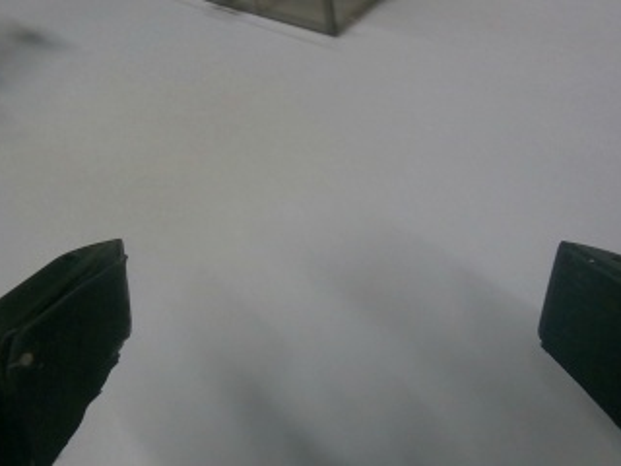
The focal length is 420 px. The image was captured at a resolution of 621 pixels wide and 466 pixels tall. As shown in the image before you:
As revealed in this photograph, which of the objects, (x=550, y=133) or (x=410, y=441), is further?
(x=550, y=133)

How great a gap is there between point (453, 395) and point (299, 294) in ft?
0.21

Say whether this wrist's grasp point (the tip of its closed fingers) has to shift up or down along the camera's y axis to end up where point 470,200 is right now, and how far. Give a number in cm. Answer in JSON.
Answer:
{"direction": "up", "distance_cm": 2.2}

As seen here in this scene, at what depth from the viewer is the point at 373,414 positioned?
13.2 cm

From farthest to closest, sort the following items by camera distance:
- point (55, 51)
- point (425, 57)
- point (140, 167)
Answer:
point (55, 51)
point (425, 57)
point (140, 167)

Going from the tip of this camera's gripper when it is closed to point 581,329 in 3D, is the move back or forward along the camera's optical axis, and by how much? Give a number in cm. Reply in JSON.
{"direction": "back", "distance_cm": 3.3}

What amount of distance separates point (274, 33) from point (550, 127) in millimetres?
192

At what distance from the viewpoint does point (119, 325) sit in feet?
0.26

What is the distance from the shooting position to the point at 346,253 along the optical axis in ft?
0.56

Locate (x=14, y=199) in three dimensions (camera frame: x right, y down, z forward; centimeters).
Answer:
(-16.4, -1.9, 22.3)

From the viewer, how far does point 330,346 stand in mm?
148

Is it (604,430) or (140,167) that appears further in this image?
(140,167)

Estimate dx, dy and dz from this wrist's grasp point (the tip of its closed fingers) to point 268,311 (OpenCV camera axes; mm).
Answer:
(-19, 21, 47)

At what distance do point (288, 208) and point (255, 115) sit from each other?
7.8 centimetres

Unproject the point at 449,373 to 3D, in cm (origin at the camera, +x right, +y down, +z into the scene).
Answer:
(4.4, 4.5, 13.7)

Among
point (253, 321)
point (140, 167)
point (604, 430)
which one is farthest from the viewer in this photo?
point (140, 167)

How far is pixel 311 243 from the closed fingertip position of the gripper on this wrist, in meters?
0.07

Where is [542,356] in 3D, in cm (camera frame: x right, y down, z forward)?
(7.4, 3.9, 13.7)

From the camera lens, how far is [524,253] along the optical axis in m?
0.16

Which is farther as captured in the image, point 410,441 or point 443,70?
point 443,70

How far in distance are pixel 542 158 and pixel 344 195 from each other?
88 millimetres

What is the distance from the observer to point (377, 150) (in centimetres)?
20.8

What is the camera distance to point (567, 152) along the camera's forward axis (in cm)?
19.0

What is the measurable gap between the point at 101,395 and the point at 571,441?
15.1cm

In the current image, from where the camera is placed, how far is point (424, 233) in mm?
173

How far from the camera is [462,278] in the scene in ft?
0.52

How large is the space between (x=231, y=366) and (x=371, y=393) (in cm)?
4.9
